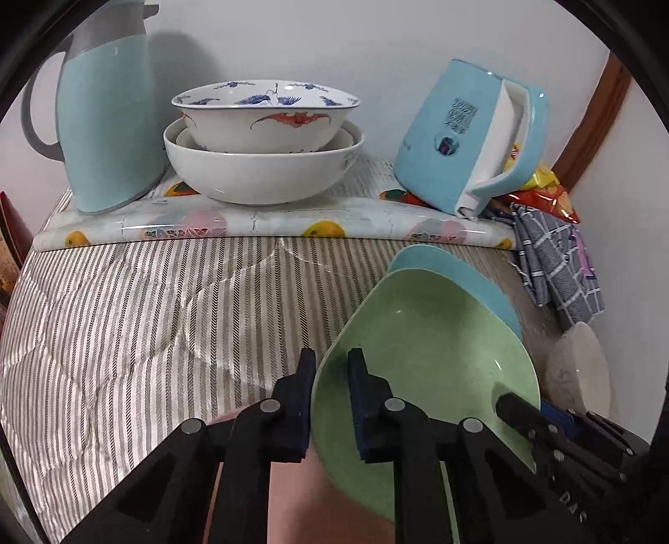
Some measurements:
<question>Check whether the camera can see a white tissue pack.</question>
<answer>nope</answer>
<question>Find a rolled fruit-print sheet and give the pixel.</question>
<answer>272,226</answer>
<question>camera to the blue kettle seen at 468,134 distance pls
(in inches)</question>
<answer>approx. 8.5 in</answer>
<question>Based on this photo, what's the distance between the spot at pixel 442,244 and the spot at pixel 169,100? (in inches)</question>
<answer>approx. 15.0 in</answer>
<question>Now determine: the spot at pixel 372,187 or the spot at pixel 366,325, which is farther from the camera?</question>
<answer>the spot at pixel 372,187</answer>
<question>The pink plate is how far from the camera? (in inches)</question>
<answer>approx. 4.5 in</answer>
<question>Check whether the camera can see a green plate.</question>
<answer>yep</answer>
